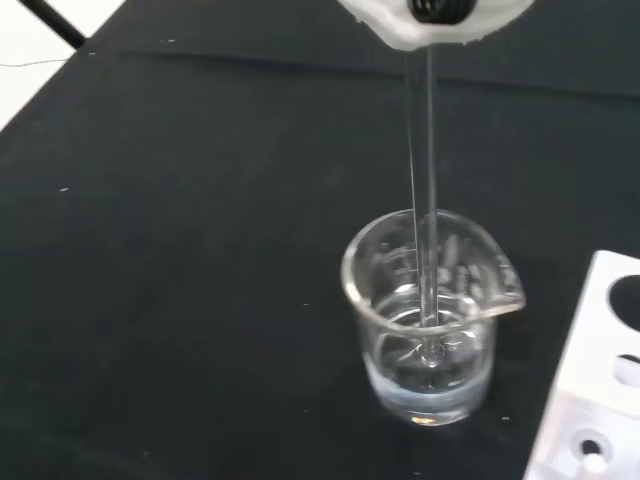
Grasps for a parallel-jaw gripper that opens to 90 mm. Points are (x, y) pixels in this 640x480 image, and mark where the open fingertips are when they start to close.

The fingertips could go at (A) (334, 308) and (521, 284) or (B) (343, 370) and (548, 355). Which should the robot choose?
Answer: A

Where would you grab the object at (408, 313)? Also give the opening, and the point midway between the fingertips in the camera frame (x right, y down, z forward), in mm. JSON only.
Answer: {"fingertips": [[334, 305], [530, 300]], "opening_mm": 90, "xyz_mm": [50, 29, 287]}

